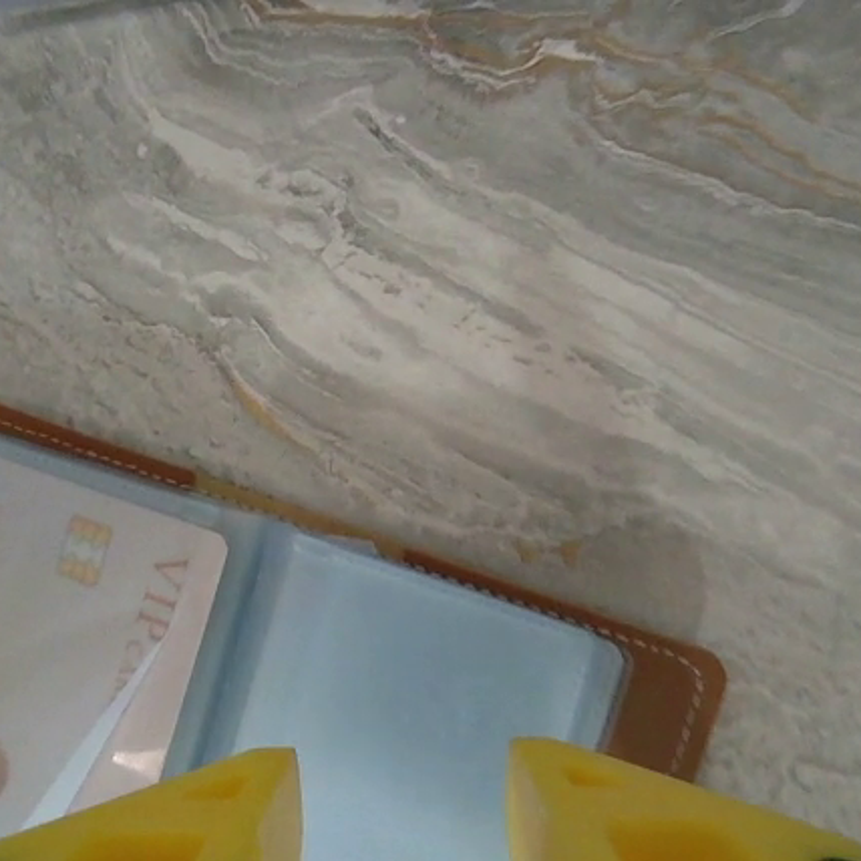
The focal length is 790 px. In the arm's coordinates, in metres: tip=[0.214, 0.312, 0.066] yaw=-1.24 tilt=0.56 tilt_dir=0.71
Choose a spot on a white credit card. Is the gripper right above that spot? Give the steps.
White credit card: at (63, 592)
Going straight down, the gripper lands at: (458, 706)
Offset right in the picture ≈ -0.070 m
Offset up in the picture ≈ 0.020 m
Picture right, in the arm's axes = (cos(yaw), sin(yaw)) = (cos(-1.24), sin(-1.24)) = (0.325, -0.946)
Picture up, in the arm's axes = (-sin(yaw), cos(yaw)) = (0.946, 0.325)
Move = offset right × picture right + offset up × picture up = -0.070 × (0.325, -0.946) + 0.020 × (0.946, 0.325) = (-0.004, 0.073) m
Target = tip + move = (0.214, 0.312) + (-0.004, 0.073) = (0.210, 0.385) m
Distance to move = √((-0.004)² + 0.073²) = 0.073 m
Lined up (within 0.02 m)? 0.073 ≥ 0.02, so no
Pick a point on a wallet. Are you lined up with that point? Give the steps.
Wallet: at (670, 693)
Going straight down, the gripper lands at: (458, 706)
Offset right in the picture ≈ 0.036 m
Offset up in the picture ≈ 0.003 m
Picture right, in the arm's axes = (cos(yaw), sin(yaw)) = (cos(-1.24), sin(-1.24)) = (0.325, -0.946)
Picture up, in the arm's axes = (-sin(yaw), cos(yaw)) = (0.946, 0.325)
Move = offset right × picture right + offset up × picture up = 0.036 × (0.325, -0.946) + 0.003 × (0.946, 0.325) = (0.015, -0.033) m
Target = tip + move = (0.214, 0.312) + (0.015, -0.033) = (0.229, 0.279) m
Distance to move = √(0.015² + (-0.033)²) = 0.036 m
Lined up (within 0.02 m)? 0.036 ≥ 0.02, so no
